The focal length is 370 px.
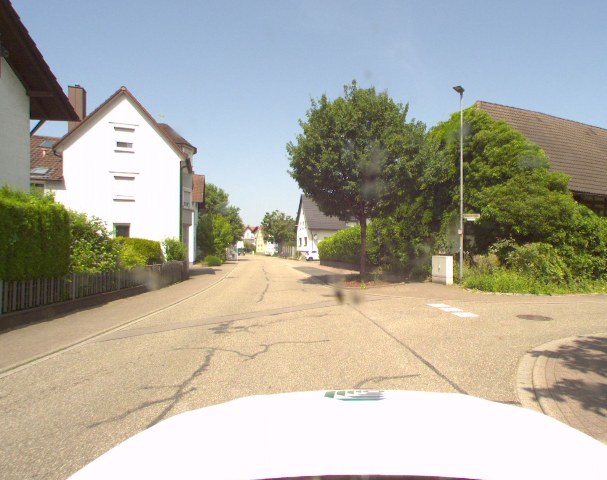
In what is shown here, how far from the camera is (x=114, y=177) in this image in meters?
20.8

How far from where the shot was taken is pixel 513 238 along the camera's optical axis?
1389cm

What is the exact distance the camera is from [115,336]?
738 cm

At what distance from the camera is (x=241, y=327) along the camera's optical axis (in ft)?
25.1

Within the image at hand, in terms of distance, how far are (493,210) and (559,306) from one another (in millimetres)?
4951

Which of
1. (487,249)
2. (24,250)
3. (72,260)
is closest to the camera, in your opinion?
(24,250)

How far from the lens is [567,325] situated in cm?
700

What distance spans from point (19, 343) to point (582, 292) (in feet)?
52.5

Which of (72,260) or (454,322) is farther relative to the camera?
(72,260)

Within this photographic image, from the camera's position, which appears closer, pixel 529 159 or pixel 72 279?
pixel 72 279

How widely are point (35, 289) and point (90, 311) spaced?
1.51m

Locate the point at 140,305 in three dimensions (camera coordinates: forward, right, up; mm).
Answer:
(11210, -4549, -1847)

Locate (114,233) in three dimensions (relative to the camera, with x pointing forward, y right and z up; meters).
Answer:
(12.36, -5.76, 0.17)

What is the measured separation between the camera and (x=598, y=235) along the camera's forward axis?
13175 millimetres

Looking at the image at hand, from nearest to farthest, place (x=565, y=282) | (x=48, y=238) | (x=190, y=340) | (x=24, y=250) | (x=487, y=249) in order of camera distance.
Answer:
(x=190, y=340)
(x=24, y=250)
(x=48, y=238)
(x=565, y=282)
(x=487, y=249)

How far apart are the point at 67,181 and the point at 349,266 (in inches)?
717

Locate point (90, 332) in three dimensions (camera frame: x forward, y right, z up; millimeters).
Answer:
(7704, -4041, -1782)

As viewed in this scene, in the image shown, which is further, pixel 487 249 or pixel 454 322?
pixel 487 249

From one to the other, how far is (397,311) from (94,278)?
8.52m

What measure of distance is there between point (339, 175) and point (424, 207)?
846 cm

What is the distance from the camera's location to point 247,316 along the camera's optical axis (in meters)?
8.95

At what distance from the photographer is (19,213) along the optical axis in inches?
329

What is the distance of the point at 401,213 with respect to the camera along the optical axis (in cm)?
2135
